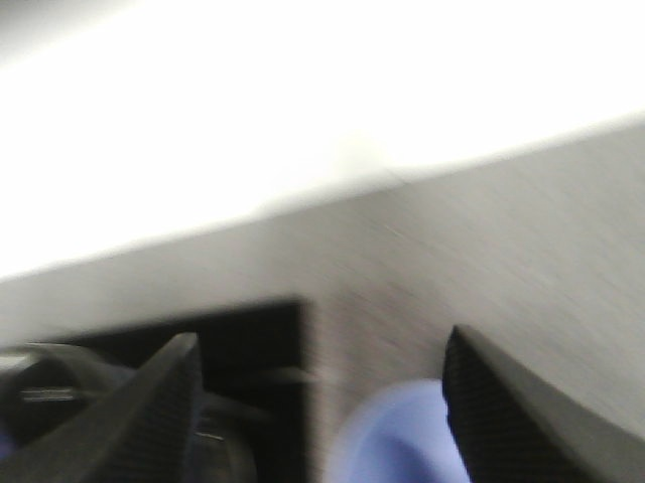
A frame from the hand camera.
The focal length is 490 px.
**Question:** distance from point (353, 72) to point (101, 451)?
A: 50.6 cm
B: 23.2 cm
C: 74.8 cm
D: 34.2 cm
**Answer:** D

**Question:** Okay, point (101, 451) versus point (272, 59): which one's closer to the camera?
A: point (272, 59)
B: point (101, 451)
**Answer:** B

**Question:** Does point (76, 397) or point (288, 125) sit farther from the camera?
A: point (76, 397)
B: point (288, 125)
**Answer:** B

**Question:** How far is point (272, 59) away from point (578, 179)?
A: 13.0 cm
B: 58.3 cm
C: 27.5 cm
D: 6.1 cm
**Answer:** C

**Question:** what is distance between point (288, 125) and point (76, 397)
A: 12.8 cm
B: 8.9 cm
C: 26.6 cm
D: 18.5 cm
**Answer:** C

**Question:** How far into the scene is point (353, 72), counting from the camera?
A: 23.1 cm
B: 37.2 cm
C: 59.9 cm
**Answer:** B

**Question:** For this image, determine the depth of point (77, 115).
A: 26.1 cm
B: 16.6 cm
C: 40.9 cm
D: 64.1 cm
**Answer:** C

